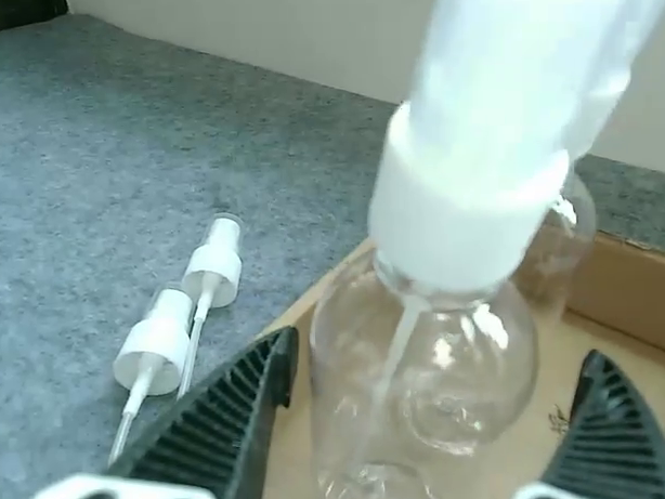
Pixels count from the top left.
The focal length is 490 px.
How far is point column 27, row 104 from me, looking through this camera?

372 mm

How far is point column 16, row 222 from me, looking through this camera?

256 mm

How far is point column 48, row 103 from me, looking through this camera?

375 mm

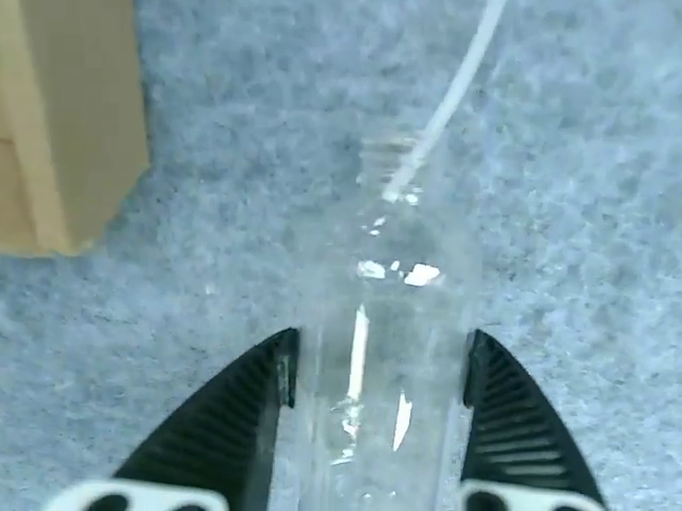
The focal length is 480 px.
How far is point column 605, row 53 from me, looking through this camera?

101 mm

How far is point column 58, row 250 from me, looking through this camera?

85 mm

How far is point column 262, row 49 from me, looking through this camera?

104 mm

